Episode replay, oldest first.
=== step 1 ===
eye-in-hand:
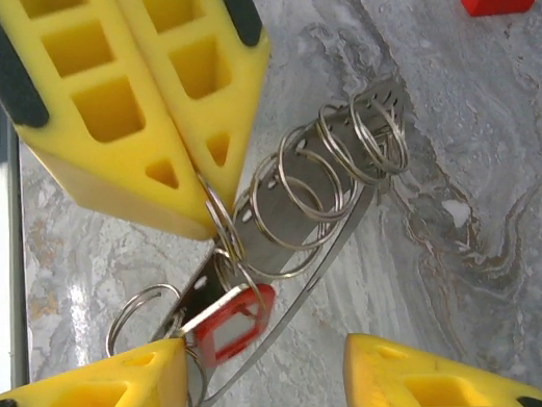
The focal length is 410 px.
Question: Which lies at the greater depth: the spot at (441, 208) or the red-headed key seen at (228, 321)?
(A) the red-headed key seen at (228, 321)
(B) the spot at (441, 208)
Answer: B

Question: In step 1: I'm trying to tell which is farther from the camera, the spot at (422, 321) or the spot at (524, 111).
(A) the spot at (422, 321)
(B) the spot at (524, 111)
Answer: B

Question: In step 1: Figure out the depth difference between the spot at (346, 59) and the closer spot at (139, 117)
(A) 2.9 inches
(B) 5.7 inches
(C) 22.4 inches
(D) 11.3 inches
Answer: D

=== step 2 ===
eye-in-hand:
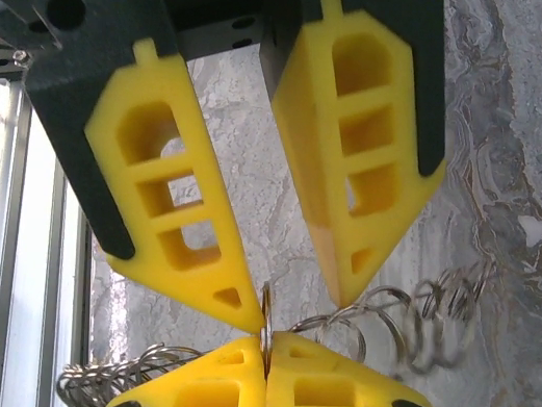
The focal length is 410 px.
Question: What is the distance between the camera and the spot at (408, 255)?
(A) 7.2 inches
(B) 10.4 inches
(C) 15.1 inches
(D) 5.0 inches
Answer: B

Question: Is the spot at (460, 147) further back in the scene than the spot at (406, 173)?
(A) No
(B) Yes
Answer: B

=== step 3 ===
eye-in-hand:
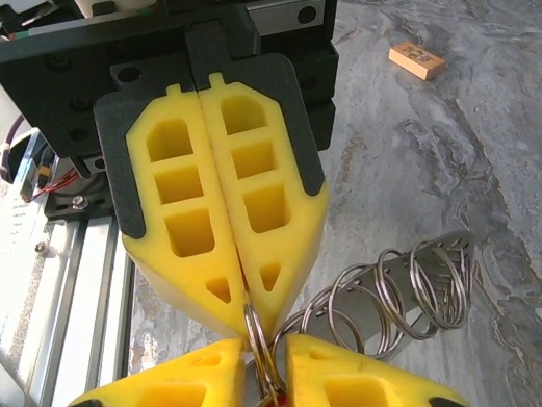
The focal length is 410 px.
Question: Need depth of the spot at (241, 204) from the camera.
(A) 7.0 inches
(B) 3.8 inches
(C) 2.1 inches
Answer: B

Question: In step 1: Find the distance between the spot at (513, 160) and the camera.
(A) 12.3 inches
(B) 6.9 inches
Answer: A

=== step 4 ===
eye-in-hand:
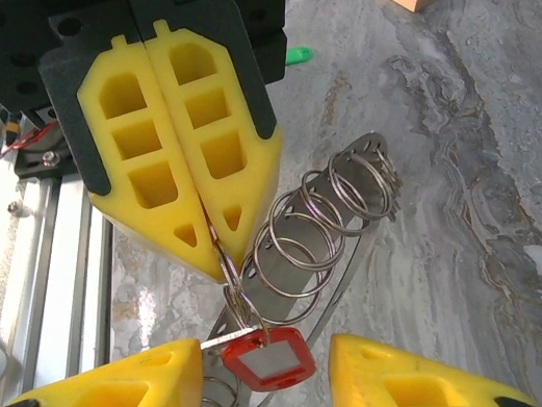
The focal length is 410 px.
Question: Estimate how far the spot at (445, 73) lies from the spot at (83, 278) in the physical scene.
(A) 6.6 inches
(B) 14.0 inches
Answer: B

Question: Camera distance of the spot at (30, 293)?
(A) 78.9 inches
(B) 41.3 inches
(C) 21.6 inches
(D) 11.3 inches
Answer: D

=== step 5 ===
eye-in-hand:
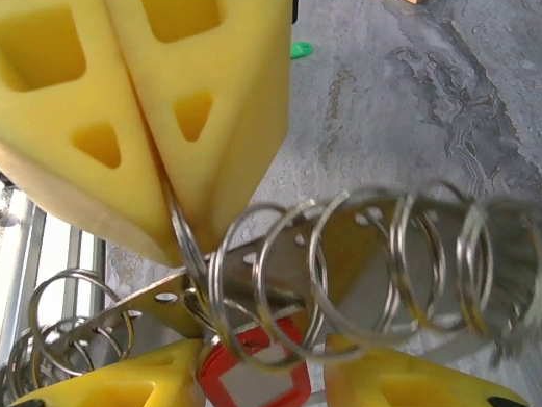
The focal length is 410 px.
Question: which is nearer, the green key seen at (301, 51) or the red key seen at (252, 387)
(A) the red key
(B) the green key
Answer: A

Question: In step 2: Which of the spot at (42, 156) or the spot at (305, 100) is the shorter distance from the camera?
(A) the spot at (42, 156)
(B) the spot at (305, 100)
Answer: B

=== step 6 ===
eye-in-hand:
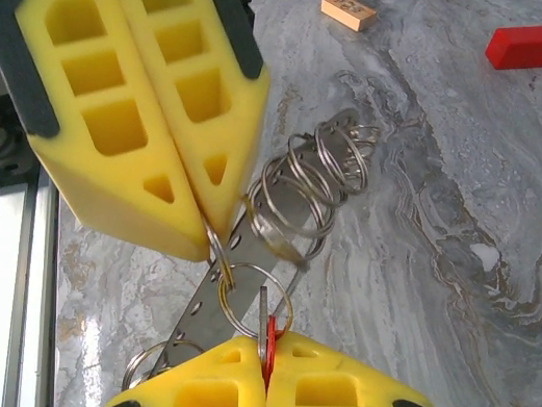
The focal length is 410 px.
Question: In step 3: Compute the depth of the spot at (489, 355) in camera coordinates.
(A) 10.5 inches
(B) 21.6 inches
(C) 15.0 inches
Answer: A

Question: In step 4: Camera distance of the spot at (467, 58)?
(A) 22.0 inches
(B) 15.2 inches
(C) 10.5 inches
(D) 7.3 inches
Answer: B

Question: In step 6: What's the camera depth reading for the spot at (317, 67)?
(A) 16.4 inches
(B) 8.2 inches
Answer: A

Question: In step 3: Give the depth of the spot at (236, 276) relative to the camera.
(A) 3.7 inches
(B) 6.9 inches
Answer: A

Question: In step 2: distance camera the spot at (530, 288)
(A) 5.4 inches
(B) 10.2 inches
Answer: B

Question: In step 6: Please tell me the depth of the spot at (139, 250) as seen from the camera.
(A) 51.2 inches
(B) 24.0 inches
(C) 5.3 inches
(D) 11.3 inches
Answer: D

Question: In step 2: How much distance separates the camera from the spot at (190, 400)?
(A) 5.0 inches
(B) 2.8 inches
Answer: B

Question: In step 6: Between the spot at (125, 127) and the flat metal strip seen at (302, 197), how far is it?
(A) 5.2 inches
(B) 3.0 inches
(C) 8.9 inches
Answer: B

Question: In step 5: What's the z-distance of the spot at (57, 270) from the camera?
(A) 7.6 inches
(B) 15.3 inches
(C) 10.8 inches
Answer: C

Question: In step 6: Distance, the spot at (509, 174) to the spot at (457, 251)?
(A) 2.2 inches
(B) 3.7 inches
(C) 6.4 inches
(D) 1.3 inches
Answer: B

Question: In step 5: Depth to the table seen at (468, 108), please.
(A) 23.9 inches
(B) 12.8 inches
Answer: B

